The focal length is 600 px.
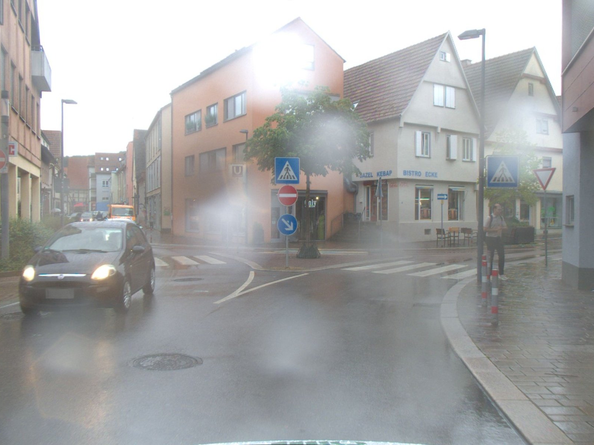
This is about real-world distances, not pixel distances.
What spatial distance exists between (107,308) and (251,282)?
5.08 m

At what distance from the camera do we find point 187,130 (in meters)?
42.9

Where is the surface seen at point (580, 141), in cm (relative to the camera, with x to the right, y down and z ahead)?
(642, -174, 1367)

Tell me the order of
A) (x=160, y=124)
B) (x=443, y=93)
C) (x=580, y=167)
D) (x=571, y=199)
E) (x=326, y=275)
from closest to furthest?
(x=580, y=167)
(x=571, y=199)
(x=326, y=275)
(x=443, y=93)
(x=160, y=124)

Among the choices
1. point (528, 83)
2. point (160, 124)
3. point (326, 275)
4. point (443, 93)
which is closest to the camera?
point (326, 275)

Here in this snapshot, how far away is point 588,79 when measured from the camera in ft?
35.7

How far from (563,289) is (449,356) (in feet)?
76.2

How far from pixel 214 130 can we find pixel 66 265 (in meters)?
29.7

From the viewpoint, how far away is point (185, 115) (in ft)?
142

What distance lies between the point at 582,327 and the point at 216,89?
3209 centimetres

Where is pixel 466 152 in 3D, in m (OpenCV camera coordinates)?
(10.37, -4.08, 36.88)

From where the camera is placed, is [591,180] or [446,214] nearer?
[591,180]

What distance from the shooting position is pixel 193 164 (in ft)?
140

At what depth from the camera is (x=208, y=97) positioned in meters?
39.1

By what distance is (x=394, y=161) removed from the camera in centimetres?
3329

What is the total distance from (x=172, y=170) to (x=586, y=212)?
40461mm

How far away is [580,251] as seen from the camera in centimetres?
1369

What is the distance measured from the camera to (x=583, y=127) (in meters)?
13.0

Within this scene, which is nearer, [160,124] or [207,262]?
[207,262]

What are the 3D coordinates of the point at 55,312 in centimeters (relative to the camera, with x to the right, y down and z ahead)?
(-374, 132, 925)

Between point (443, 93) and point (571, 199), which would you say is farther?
point (443, 93)

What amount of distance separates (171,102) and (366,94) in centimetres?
1571

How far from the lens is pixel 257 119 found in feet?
109
